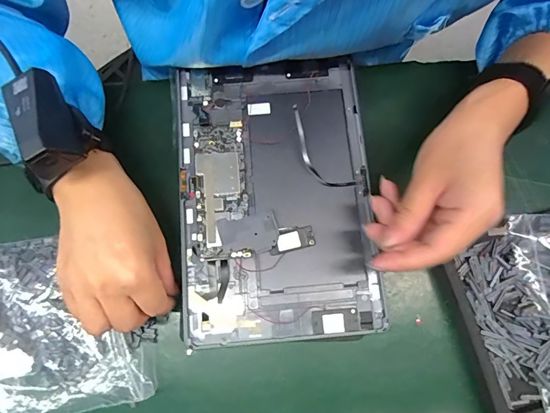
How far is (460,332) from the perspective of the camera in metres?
0.323

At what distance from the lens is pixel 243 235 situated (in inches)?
12.45

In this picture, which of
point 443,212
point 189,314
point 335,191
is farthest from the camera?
point 335,191

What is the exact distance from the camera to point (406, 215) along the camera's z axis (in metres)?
0.258

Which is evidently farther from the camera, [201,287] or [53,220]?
[53,220]

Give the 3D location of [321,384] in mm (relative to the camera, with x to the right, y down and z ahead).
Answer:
(39, 150, 316)

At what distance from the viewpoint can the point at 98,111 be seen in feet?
1.059

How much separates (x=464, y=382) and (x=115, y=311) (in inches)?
11.35

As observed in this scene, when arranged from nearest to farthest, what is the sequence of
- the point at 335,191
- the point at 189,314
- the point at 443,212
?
the point at 443,212, the point at 189,314, the point at 335,191

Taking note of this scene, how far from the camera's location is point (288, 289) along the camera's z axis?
315mm

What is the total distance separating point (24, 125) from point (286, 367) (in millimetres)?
264

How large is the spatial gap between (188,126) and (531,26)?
299 mm

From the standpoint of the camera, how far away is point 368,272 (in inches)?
12.63

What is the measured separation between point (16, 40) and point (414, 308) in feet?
1.272

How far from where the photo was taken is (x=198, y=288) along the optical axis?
12.34 inches

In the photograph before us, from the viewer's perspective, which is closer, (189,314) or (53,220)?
(189,314)

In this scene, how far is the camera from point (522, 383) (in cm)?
31.0

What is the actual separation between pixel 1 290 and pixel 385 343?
0.337m

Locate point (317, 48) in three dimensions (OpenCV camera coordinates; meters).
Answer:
(0.034, -0.129, 0.307)

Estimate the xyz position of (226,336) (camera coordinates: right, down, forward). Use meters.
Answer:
(-0.040, 0.106, 0.306)

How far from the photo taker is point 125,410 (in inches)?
12.18

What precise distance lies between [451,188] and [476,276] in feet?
0.404

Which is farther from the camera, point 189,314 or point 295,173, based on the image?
point 295,173
